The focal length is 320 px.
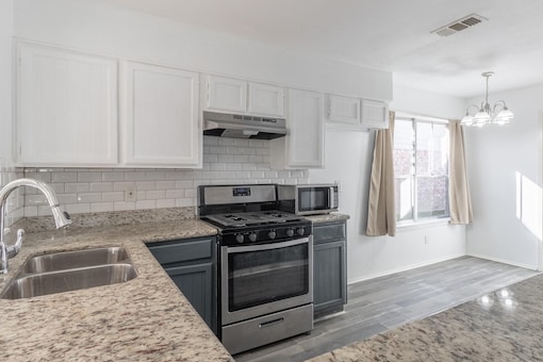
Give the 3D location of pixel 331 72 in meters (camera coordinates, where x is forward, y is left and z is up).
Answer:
(3.20, -0.62, 1.09)

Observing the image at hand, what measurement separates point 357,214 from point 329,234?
1203 mm

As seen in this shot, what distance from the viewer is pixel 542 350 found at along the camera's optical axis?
61 centimetres

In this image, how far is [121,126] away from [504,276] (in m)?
4.69

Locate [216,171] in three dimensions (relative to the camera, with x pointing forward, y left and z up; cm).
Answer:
(300, 50, 8)

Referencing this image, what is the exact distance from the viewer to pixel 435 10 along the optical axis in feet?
7.31

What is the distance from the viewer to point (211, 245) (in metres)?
2.31

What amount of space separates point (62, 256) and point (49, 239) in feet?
1.29

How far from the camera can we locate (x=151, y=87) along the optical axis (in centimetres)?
244

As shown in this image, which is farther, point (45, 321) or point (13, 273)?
point (13, 273)

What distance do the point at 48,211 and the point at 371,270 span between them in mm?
3445

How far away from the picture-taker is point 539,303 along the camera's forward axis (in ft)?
2.76

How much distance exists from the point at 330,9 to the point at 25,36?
78.7 inches

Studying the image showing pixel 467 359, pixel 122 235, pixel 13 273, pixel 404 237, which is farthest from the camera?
pixel 404 237

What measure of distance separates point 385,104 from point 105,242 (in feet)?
9.92

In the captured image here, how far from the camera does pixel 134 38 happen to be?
7.97ft

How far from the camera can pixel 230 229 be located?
233cm

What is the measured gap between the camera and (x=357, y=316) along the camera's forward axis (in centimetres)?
299

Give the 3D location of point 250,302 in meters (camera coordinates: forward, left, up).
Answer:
(2.42, 0.15, -0.92)

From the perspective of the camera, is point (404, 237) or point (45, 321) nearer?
point (45, 321)

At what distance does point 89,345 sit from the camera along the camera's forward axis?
786 mm

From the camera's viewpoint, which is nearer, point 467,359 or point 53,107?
point 467,359

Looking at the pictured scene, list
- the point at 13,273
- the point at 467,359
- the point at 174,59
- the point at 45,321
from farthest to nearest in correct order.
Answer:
the point at 174,59 > the point at 13,273 > the point at 45,321 > the point at 467,359
